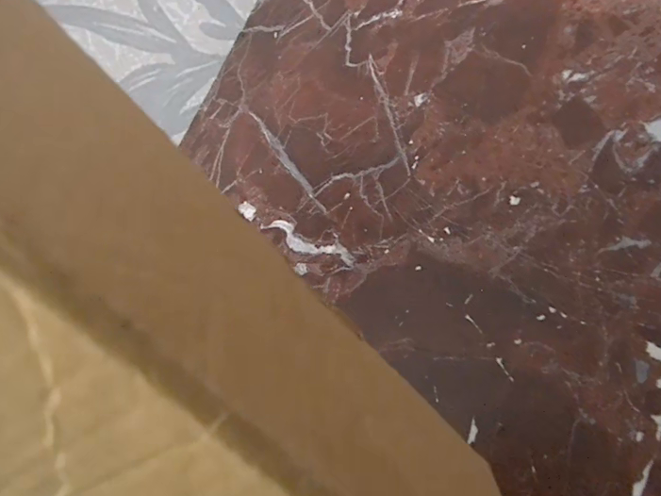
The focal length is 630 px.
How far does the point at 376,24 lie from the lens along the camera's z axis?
51.6 centimetres

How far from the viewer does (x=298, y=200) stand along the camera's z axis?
1.604 ft

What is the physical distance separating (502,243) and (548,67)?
0.10 metres

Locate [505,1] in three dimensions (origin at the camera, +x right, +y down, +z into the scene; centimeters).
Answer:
(11.3, -15.1, 40.9)

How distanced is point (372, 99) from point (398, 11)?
80mm

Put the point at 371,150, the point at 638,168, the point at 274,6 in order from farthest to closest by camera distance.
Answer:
the point at 274,6
the point at 371,150
the point at 638,168

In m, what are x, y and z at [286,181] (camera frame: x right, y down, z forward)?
(-0.037, -0.052, 0.514)

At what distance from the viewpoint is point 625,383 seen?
0.853 ft

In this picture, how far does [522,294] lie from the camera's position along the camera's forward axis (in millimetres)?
311

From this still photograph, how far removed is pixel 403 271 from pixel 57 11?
550mm

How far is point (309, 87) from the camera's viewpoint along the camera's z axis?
554mm

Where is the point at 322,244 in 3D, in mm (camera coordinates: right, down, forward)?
(-7, -3, 443)

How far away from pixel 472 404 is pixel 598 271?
80mm

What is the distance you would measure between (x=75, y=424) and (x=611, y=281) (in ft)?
0.82

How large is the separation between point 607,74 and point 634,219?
84 mm

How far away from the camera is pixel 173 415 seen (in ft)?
0.28

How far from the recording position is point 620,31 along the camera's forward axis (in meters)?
0.33

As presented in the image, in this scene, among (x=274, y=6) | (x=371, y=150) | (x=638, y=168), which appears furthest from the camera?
(x=274, y=6)

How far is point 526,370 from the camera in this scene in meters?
0.29

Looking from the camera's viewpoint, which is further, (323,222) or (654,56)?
(323,222)

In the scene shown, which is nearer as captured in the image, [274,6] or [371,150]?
[371,150]

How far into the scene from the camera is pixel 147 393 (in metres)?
0.08

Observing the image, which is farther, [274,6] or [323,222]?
[274,6]
